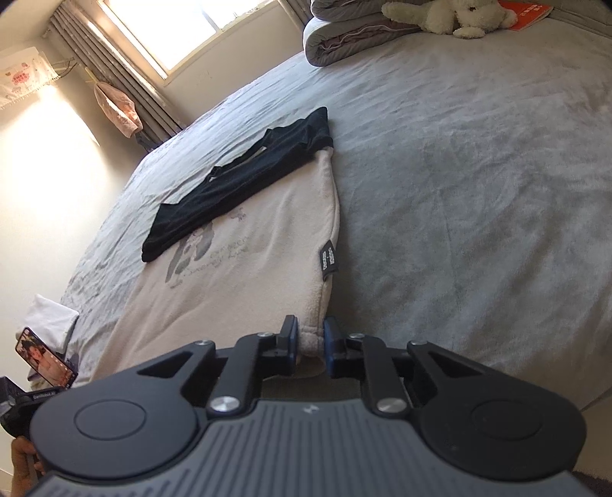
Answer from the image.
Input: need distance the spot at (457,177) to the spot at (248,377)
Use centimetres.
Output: I'd say 22.9 cm.
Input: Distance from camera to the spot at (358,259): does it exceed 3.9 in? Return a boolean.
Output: true
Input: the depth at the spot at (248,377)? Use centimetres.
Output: It's roughly 6.8 cm from the lens.
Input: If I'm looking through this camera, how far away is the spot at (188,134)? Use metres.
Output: The depth is 1.329 m.
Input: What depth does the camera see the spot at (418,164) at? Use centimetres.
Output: Looks like 25.0 cm.
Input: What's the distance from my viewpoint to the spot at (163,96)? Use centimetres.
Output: The camera is 221.7 cm from the spot at (163,96).
